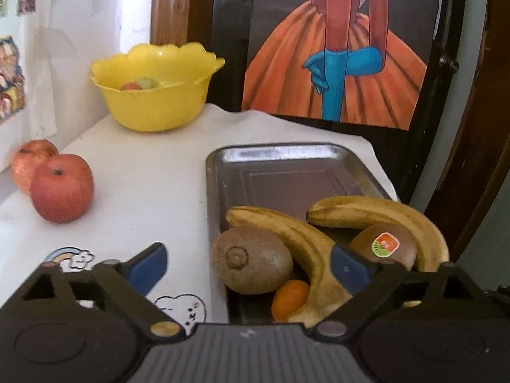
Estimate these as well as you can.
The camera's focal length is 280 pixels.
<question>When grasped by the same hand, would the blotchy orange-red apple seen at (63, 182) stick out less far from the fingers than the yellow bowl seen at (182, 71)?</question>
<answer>Yes</answer>
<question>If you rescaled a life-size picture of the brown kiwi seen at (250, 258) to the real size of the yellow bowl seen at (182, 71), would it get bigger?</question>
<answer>Yes</answer>
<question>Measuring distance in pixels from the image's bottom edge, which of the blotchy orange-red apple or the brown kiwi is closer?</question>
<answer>The brown kiwi</answer>
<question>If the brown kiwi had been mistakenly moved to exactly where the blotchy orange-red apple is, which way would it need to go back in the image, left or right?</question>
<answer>Right</answer>
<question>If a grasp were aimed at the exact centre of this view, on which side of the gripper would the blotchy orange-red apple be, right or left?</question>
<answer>Left</answer>
